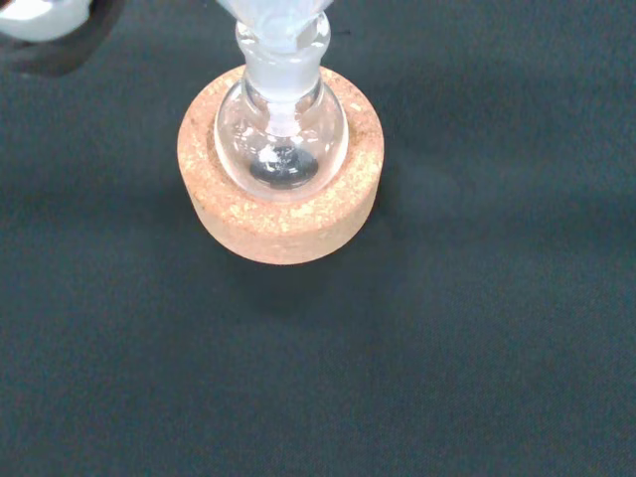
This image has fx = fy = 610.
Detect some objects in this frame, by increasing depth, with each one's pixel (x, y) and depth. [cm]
round-bottom glass flask: [281, 133], 20.8 cm
cork ring stand: [315, 227], 21.7 cm

